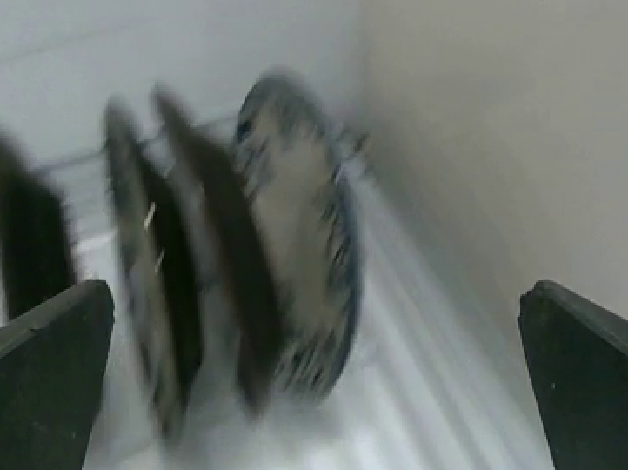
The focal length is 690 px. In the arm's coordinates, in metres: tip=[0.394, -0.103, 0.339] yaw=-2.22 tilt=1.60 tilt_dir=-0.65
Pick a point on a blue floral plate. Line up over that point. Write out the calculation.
Blue floral plate: at (286, 140)
Going straight down, the gripper lands: below the picture
Error right in the picture ≈ -0.026 m
Error up in the picture ≈ 0.241 m
Picture right, in the arm's axes = (cos(yaw), sin(yaw)) = (cos(-2.22), sin(-2.22)) = (-0.605, -0.797)
Picture up, in the arm's axes = (-sin(yaw), cos(yaw)) = (0.797, -0.605)
Move = error right × picture right + error up × picture up = -0.026 × (-0.605, -0.797) + 0.241 × (0.797, -0.605) = (0.208, -0.125) m
Target = tip + move = (0.394, -0.103) + (0.208, -0.125) = (0.602, -0.228) m
Distance to move = √(0.208² + (-0.125)²) = 0.243 m
Lined up to begin with (within 0.02 m)? 0.243 ≥ 0.02, so no
